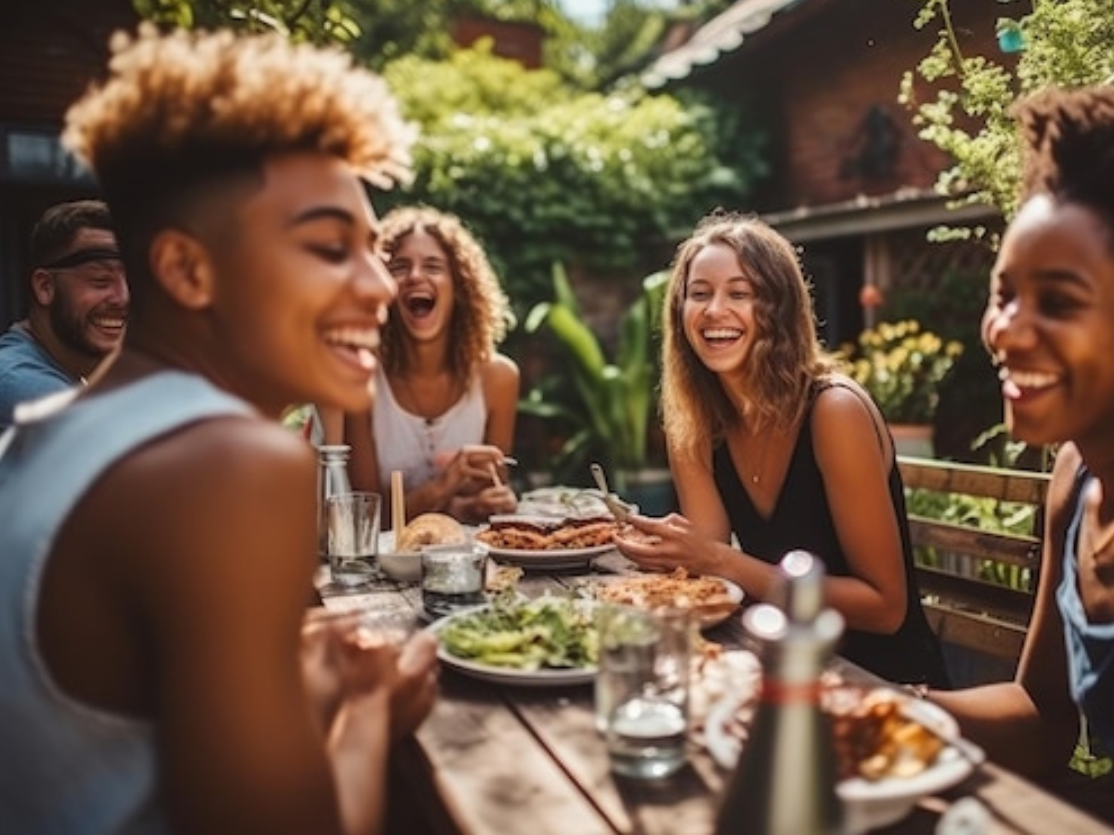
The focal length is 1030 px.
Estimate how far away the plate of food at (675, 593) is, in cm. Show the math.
Opposite edges: (593, 580), (731, 615)
Real span: about 33.9 cm
Span in the image = sqrt((731 - 593)^2 + (615 - 580)^2) = 142 px
Distance = focal length * real span / span in the image = 1030 * 33.9 / 142 = 245.9 cm
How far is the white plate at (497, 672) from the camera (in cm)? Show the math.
Opposite edges: (426, 628), (595, 679)
Real span: about 34.0 cm
Span in the image = sqrt((595 - 426)^2 + (679 - 628)^2) = 177 px
Distance = focal length * real span / span in the image = 1030 * 34.0 / 177 = 197.9 cm
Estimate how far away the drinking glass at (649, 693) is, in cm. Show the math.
Opposite edges: (645, 609), (639, 779)
Real span: about 27.3 cm
Span in the image = sqrt((645 - 639)^2 + (779 - 609)^2) = 170 px
Distance = focal length * real span / span in the image = 1030 * 27.3 / 170 = 165.4 cm
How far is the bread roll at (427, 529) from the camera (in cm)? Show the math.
Opposite edges: (394, 537), (464, 526)
Real span: about 20.4 cm
Span in the image = sqrt((464 - 394)^2 + (537 - 526)^2) = 71 px
Distance = focal length * real span / span in the image = 1030 * 20.4 / 71 = 295.9 cm
